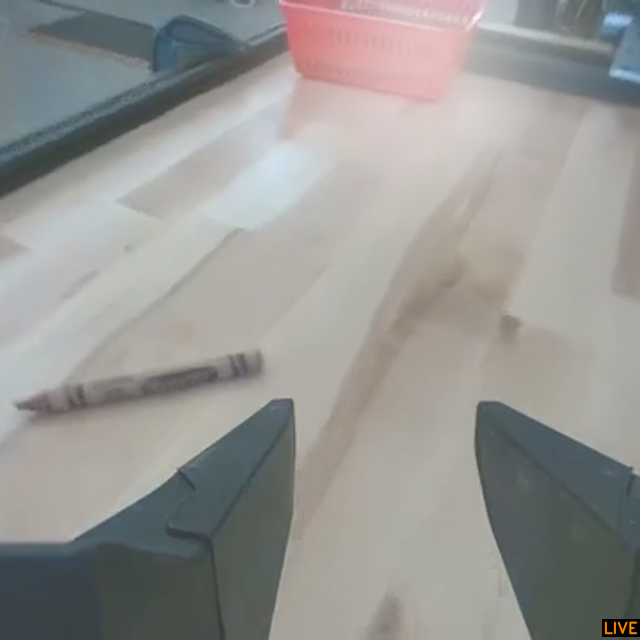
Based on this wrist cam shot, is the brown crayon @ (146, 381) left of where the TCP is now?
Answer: Yes.
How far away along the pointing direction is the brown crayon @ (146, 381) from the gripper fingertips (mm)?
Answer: About 103 mm, forward only.
